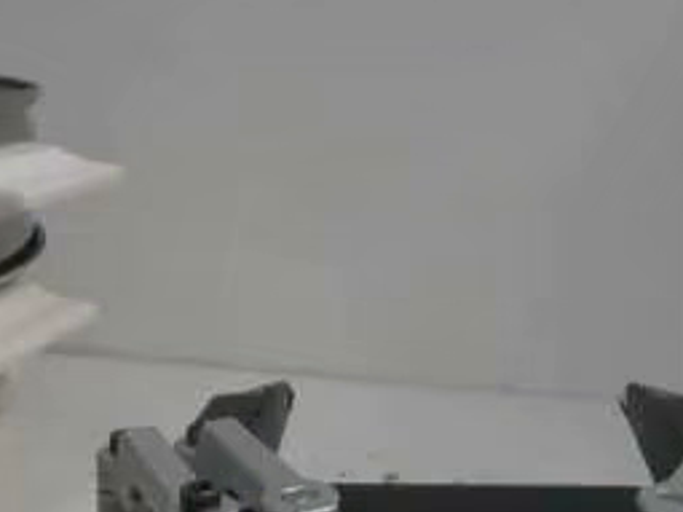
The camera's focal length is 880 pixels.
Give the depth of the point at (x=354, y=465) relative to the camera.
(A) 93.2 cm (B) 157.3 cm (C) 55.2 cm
C
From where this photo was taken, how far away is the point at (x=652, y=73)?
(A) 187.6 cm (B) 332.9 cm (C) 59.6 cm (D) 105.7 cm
C
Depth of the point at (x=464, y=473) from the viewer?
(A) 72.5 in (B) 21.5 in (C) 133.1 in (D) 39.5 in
B
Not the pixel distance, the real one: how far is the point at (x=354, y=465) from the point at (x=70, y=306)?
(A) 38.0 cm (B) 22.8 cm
B
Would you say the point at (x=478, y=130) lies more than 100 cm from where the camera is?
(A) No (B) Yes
A
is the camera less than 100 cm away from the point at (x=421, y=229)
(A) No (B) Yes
B
